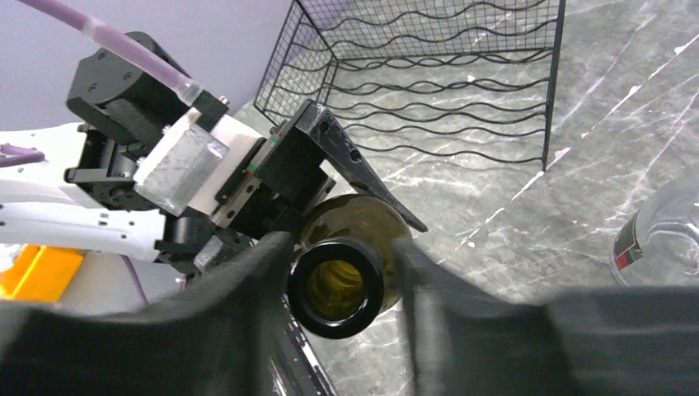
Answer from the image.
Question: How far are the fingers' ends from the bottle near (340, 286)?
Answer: Distance is 27 mm.

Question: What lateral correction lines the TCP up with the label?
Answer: Roughly 253 mm to the right for the label.

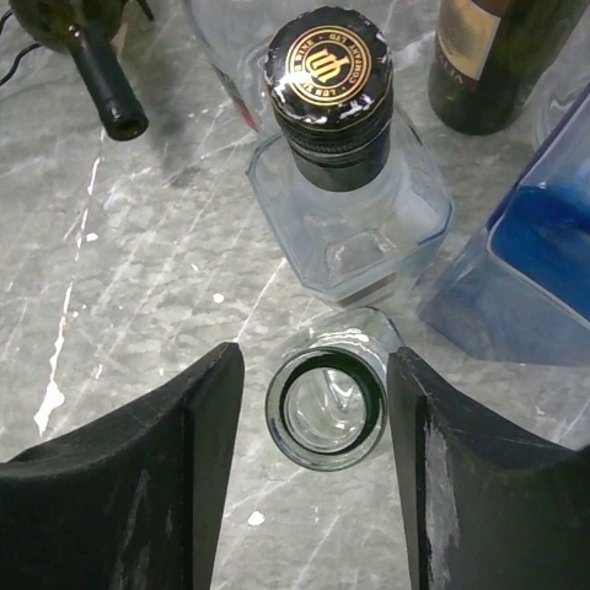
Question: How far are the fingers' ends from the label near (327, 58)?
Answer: Distance is 77 mm.

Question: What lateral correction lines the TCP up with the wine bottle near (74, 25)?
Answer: Roughly 176 mm to the left for the wine bottle near (74, 25).

